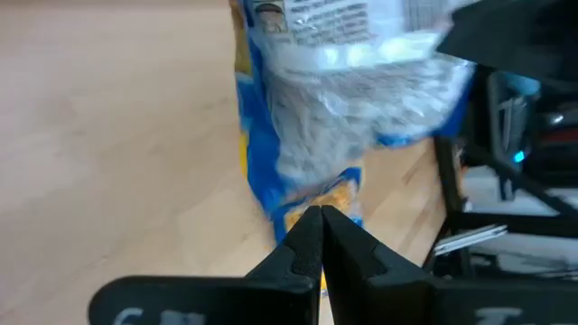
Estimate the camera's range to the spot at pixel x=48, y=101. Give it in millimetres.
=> ~159 millimetres
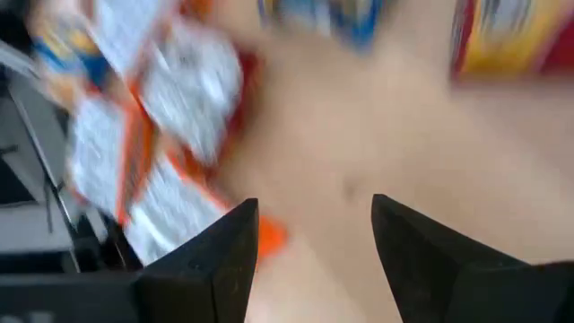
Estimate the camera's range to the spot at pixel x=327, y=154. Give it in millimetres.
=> ~212 millimetres
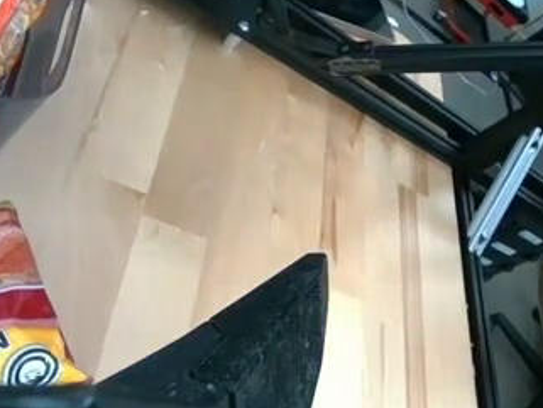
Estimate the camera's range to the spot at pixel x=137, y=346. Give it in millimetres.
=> ~337 millimetres
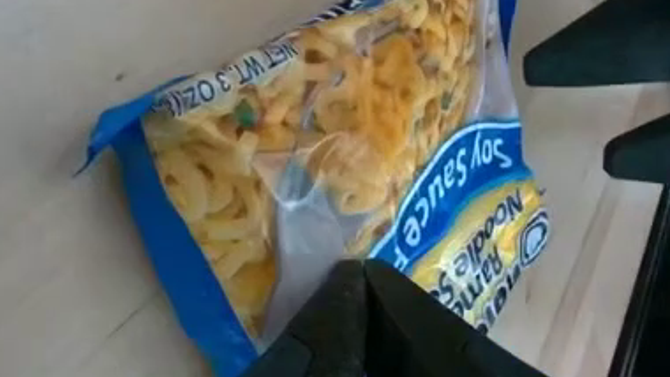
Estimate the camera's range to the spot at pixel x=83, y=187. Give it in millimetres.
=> ~94 millimetres
